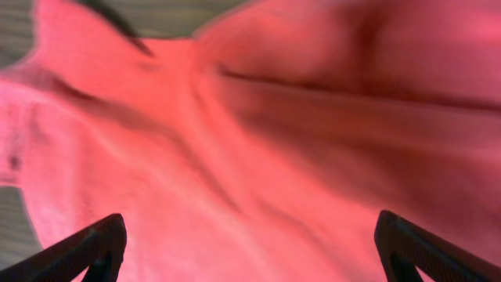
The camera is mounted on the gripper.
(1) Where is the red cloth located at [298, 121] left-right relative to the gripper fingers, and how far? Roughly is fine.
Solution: The lateral offset of the red cloth located at [298, 121] from the gripper fingertips is 4 centimetres to the right.
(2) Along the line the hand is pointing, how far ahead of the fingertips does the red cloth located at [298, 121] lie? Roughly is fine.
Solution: Projected onto the approach axis, the distance from the fingertips to the red cloth located at [298, 121] comes to 12 centimetres.
